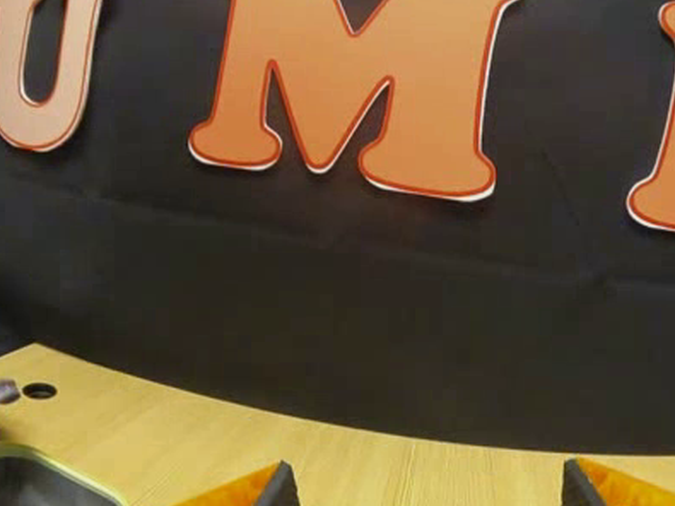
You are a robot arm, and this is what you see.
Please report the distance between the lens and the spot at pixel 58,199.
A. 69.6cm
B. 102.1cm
A
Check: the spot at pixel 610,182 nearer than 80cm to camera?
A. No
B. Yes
B
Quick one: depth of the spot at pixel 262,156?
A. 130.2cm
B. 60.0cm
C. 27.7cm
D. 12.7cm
B
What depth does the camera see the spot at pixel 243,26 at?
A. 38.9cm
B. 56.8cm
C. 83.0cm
B
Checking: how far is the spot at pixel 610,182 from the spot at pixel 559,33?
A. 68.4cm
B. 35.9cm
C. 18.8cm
C
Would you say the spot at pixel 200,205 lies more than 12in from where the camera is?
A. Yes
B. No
A
